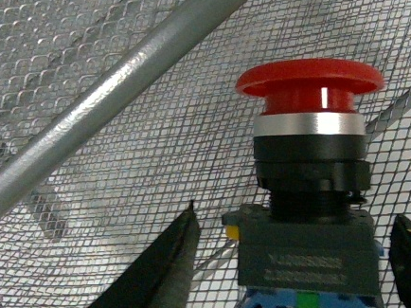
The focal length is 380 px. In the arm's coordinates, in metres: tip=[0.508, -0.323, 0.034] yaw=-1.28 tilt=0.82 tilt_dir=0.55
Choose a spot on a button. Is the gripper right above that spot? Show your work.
Button: pixel (310, 89)
Where the gripper would land: (287, 211)
Error right in the image ≈ 0.009 m
Error up in the image ≈ 0.029 m
Image right, in the arm's axes = (cos(yaw), sin(yaw)) = (cos(-1.28), sin(-1.28)) = (0.287, -0.958)
Image up, in the arm's axes = (-sin(yaw), cos(yaw)) = (0.958, 0.287)
Move = error right × image right + error up × image up = 0.009 × (0.287, -0.958) + 0.029 × (0.958, 0.287) = (0.030, 0.000) m
Target = tip + move = (0.508, -0.323) + (0.030, 0.000) = (0.538, -0.323) m
Distance to move = √(0.030² + 0.000²) = 0.030 m
Lined up (within 0.02 m)? 0.030 ≥ 0.02, so no
